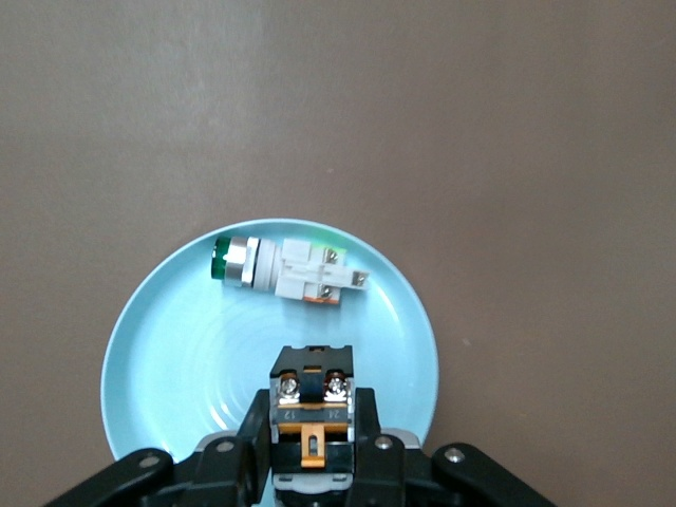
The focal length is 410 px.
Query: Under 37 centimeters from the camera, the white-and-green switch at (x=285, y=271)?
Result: Yes
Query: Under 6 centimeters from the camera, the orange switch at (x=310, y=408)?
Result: No
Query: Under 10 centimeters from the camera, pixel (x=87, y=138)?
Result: No
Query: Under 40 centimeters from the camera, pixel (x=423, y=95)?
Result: Yes
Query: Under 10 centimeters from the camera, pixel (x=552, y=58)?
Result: No
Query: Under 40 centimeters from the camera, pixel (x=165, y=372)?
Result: Yes
